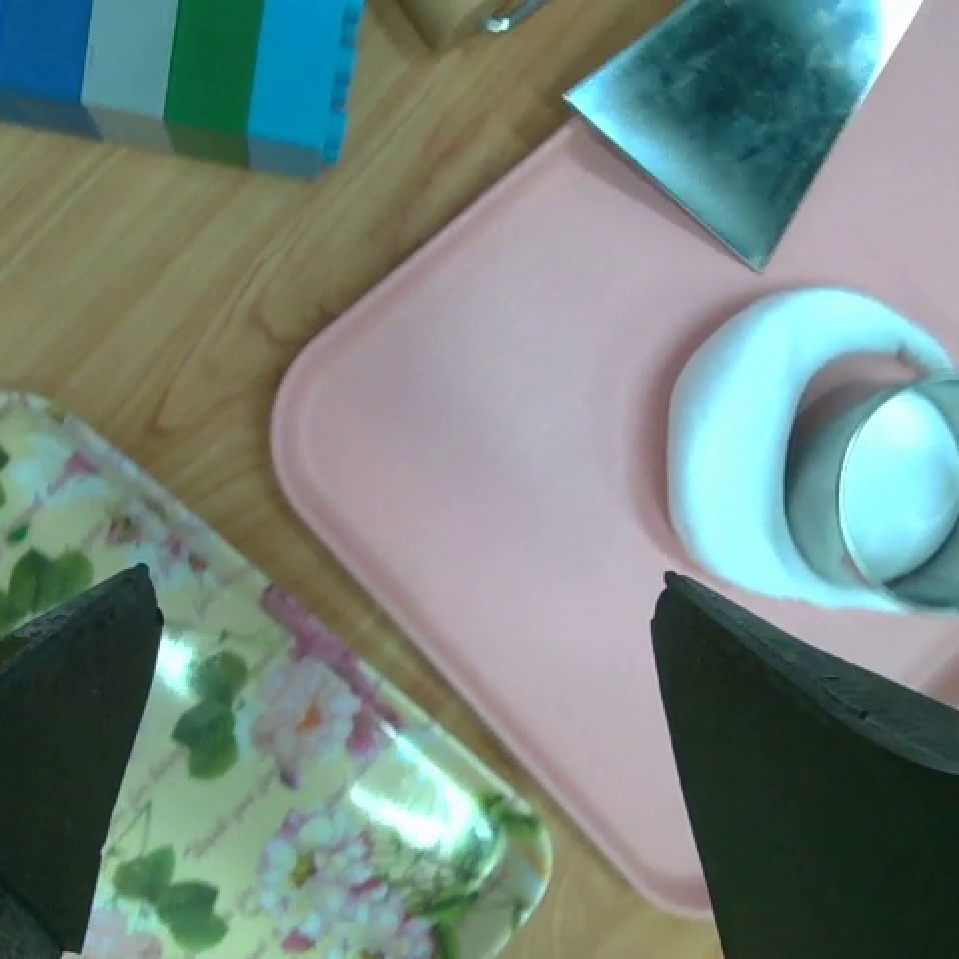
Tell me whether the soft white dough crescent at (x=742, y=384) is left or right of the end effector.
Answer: Right
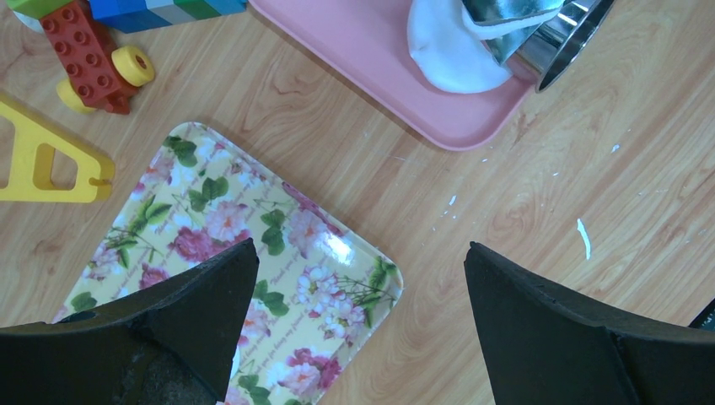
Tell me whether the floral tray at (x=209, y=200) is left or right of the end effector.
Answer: Left
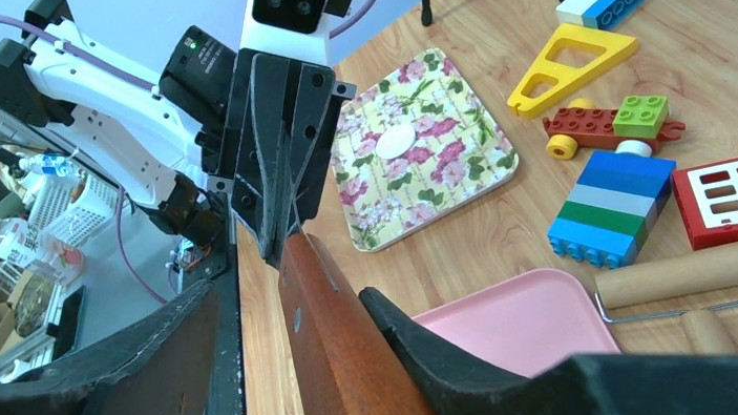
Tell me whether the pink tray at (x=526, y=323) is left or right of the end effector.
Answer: Right
